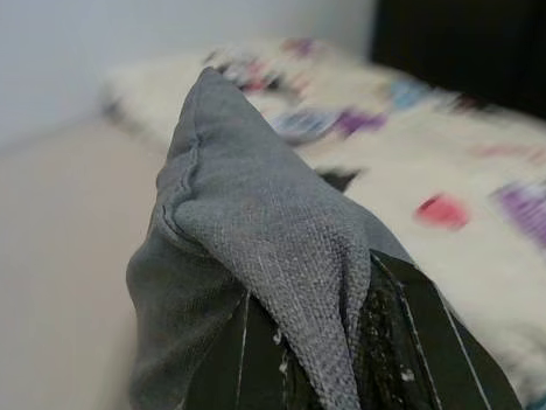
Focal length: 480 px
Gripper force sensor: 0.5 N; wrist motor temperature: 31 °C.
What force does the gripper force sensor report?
The gripper force sensor reports 0.5 N.
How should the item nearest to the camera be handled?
Grip it firmly and move it slowly.
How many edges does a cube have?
A cube has twelve edges.
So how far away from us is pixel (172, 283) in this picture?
5.4 inches
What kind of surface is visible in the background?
A pale surface with a colourful pattern.
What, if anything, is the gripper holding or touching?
The gripper is holding a piece of grey fabric.
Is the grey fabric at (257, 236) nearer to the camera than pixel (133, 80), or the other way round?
The grey fabric at (257, 236)
